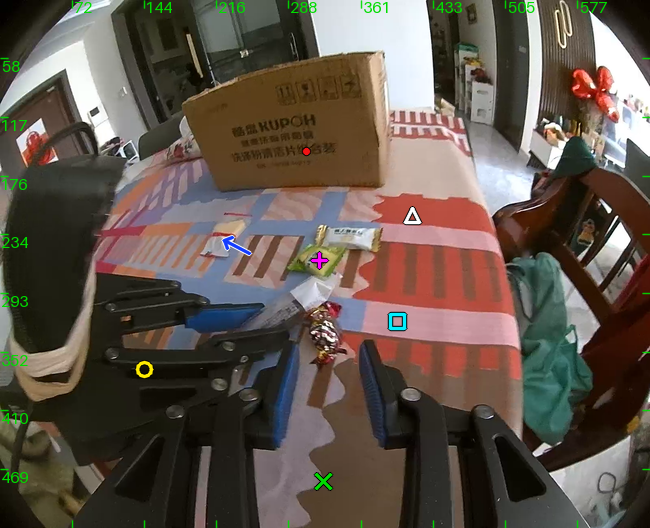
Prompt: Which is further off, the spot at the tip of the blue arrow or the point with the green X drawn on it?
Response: The spot at the tip of the blue arrow

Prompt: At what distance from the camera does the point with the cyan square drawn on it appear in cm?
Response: 15.9 centimetres

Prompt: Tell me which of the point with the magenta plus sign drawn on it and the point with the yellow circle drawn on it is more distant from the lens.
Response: The point with the magenta plus sign drawn on it

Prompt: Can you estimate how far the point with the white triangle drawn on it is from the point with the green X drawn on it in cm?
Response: 22.4 centimetres

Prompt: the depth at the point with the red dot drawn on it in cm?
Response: 24.3 centimetres

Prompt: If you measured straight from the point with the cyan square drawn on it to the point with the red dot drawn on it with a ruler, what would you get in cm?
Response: 19.7 centimetres

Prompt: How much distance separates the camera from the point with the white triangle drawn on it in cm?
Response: 22.3 centimetres

